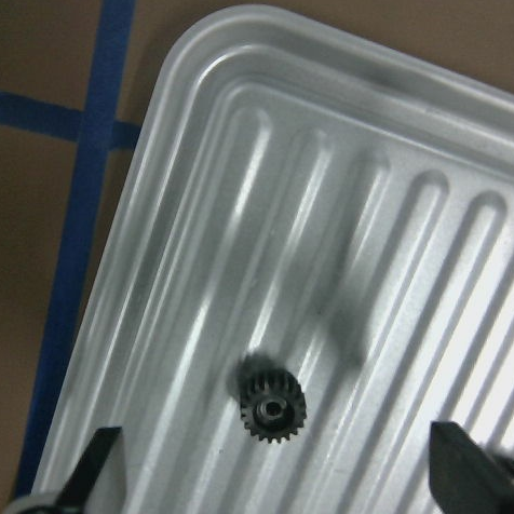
The gear is approximately 0.021 meters in width.
In this image, the depth of the gear is roughly 0.162 meters.
